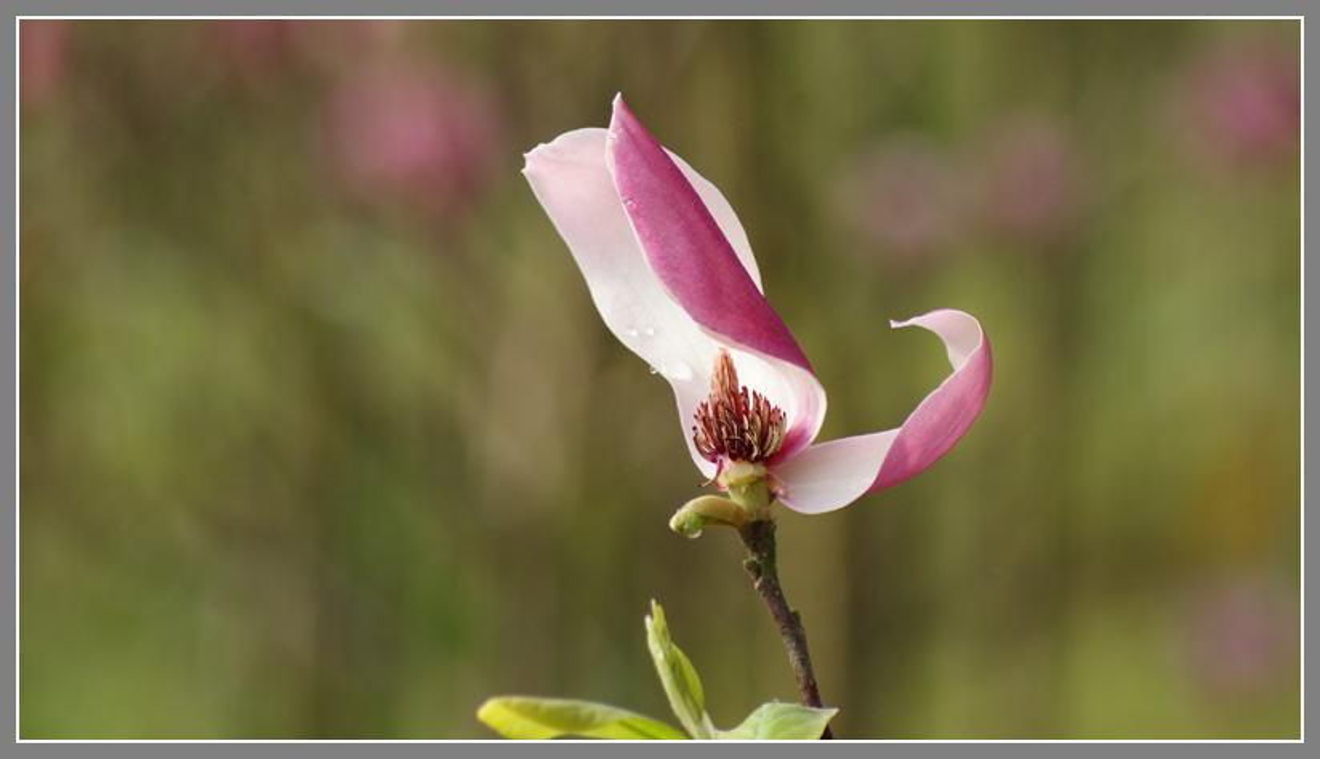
(1) How long would a straight line from the curled petal located at (902,444) to the brown stem located at (779,606) be?
A. 4 cm
B. 2 cm
Solution: A.
(2) How wide does the hand have to open to take the curled petal located at (902,444)?
A. 4 cm
B. 3 cm
Solution: B.
(3) Is the breadth of the reddish pistil cone smaller than 4.3 cm?
A. No
B. Yes
Solution: B.
